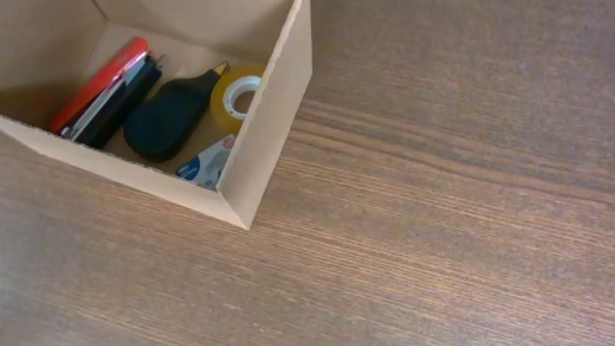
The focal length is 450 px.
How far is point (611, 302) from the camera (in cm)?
29.0
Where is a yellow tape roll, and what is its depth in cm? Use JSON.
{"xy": [239, 81], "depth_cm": 34.0}
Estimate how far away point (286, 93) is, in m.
0.30
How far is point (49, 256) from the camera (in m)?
0.35
